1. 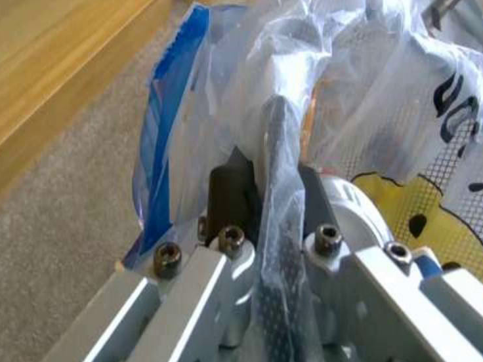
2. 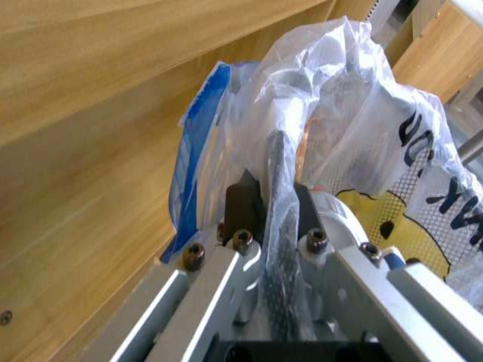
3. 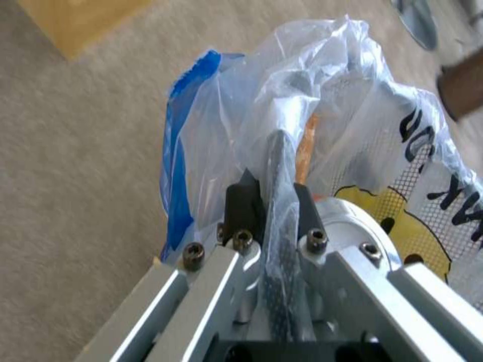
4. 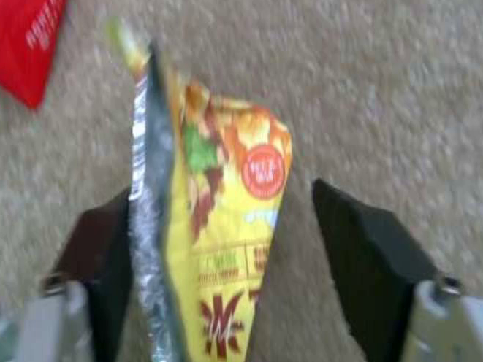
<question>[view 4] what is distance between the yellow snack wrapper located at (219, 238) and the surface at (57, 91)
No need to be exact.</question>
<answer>120 mm</answer>
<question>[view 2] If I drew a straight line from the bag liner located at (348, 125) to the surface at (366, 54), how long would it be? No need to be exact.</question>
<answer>46 mm</answer>
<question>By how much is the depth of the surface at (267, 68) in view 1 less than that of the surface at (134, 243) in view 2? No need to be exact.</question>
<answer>288 mm</answer>
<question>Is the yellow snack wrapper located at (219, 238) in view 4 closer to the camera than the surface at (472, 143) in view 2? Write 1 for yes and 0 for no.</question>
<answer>1</answer>
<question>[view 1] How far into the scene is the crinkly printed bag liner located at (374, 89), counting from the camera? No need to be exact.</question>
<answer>223 mm</answer>
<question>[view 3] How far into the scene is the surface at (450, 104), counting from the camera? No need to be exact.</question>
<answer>1306 mm</answer>
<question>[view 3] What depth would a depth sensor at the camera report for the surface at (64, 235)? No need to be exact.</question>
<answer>398 mm</answer>
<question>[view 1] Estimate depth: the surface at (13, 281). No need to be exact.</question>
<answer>418 mm</answer>
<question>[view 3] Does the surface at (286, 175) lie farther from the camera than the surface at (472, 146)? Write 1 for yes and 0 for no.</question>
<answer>0</answer>
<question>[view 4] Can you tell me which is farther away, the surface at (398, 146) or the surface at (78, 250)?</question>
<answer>the surface at (398, 146)</answer>
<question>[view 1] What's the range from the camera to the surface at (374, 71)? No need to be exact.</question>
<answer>215 mm</answer>
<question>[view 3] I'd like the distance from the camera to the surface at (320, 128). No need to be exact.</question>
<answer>213 mm</answer>
